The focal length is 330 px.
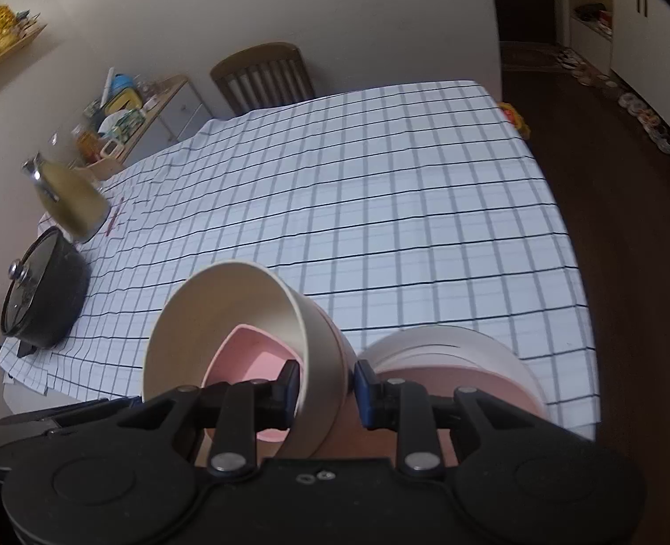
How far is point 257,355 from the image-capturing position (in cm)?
17.3

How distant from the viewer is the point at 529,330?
28.5cm

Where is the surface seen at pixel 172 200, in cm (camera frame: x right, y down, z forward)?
(-33.6, -15.4, 61.4)

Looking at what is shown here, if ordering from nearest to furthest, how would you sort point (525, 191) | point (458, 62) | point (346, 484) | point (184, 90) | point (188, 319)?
point (346, 484) < point (188, 319) < point (525, 191) < point (458, 62) < point (184, 90)

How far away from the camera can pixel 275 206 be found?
1.622 feet

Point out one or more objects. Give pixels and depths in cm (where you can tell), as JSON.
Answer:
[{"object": "black lidded pot", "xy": [41, 297]}, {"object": "blurred yellowish kettle", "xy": [69, 202], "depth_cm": 60.7}]

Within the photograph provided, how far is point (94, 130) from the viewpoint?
2.883ft

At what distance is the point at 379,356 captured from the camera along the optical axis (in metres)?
0.292

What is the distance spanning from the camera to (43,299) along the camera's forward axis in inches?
17.36

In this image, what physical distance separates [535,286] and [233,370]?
1.001ft

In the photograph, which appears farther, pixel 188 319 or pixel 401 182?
pixel 401 182

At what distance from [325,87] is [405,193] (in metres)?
1.064

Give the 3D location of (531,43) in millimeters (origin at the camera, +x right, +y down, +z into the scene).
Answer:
(1725, -2034, 1972)

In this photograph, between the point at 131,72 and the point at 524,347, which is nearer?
the point at 524,347

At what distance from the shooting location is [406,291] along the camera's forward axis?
1.155 ft

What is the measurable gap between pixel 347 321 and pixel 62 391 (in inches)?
22.43

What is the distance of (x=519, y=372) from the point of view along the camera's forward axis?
239 mm

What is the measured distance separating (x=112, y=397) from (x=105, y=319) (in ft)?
0.539
